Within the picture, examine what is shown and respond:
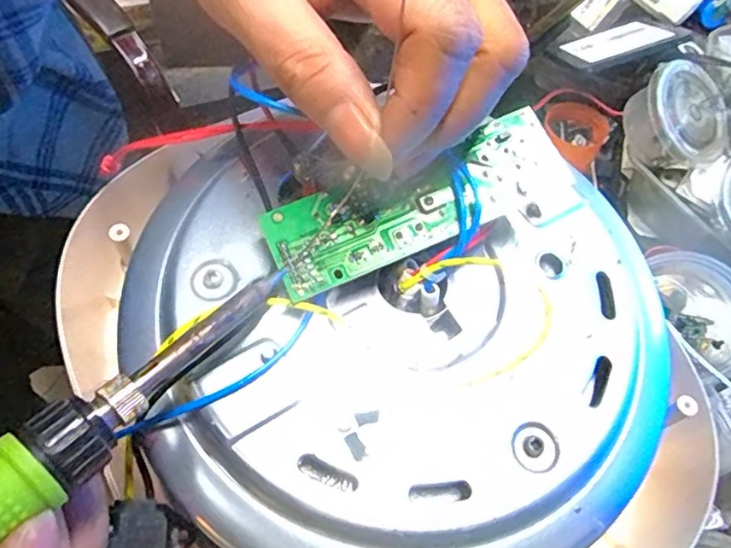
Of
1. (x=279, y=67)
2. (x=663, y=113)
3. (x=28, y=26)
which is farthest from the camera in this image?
(x=663, y=113)

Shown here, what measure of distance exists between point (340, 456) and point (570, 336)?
0.308 ft

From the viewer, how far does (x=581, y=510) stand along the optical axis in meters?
0.196

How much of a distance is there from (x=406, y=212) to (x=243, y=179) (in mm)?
68

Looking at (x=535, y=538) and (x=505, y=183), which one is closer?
(x=535, y=538)

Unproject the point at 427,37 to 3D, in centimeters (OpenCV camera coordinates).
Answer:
(1.6, -6.2, 15.5)

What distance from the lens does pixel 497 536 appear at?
0.609 feet

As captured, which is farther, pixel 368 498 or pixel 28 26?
pixel 28 26

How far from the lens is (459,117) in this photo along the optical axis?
18.2 centimetres

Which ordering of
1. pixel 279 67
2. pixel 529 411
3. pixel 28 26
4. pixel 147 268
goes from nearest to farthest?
pixel 279 67, pixel 529 411, pixel 147 268, pixel 28 26

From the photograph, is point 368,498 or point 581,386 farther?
point 581,386

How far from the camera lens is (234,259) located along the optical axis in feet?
0.713

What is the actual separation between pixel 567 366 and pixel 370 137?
0.354 ft

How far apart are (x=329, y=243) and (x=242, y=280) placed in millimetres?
35

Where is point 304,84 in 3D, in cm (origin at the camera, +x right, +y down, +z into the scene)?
(-1.8, -5.5, 17.4)

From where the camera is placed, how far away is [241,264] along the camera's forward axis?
21.6 centimetres

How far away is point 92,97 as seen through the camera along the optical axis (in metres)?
0.527

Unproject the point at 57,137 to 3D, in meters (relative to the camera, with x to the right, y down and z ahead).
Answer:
(-0.265, -0.118, 0.522)

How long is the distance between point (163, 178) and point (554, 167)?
0.213 meters

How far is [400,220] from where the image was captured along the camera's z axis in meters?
0.209

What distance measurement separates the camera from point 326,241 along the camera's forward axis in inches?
8.15

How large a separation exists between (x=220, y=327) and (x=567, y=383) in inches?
4.71

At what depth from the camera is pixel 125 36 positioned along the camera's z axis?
0.807m
